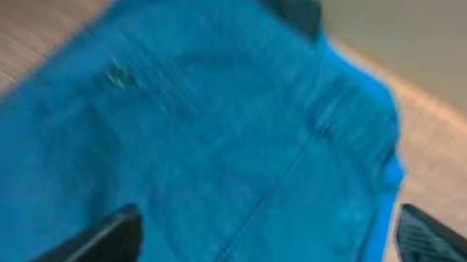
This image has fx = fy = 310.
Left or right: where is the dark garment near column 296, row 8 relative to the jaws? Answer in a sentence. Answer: The lateral correction needed for the dark garment near column 296, row 8 is to the right.
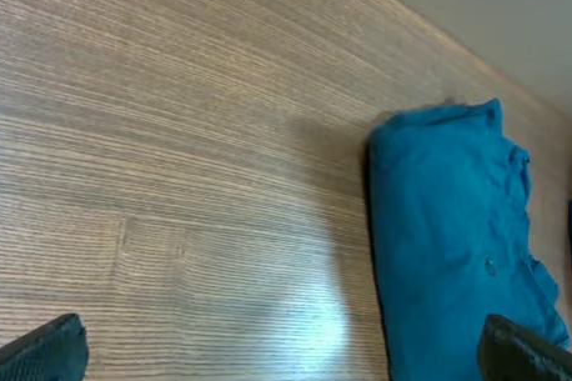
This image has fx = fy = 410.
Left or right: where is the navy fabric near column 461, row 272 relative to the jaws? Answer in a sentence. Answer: The lateral correction needed for the navy fabric near column 461, row 272 is to the right.
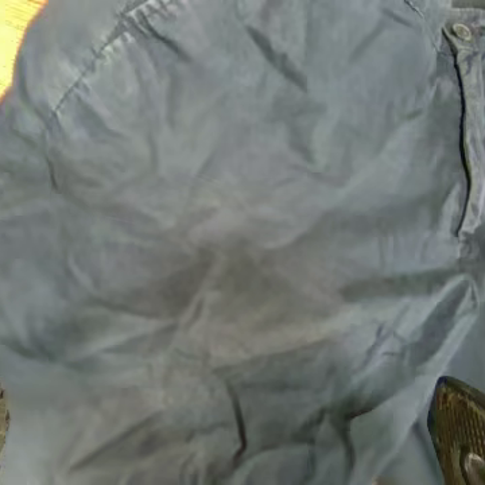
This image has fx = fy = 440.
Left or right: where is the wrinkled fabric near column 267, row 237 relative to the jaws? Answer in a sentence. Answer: The lateral correction needed for the wrinkled fabric near column 267, row 237 is to the right.
